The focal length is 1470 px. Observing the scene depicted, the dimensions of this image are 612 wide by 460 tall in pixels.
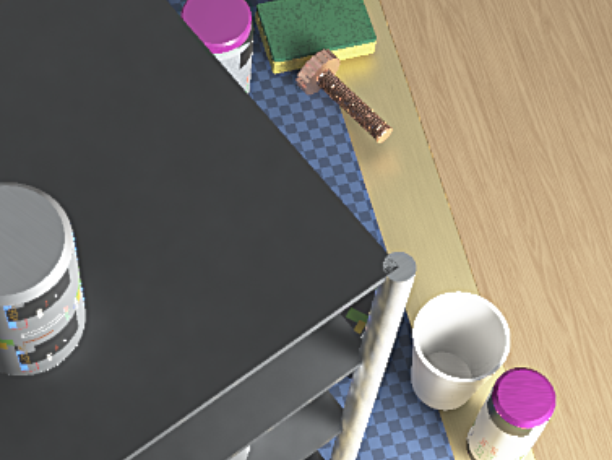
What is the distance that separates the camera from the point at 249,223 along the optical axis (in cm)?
92.3

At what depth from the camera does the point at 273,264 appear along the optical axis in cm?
91.1

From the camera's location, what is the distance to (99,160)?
936 mm

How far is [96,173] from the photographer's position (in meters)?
0.932

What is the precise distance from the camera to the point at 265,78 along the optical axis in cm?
148.9

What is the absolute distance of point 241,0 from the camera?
1372mm

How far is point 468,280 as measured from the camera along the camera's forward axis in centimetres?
140.6

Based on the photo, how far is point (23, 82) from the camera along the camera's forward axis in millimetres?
958
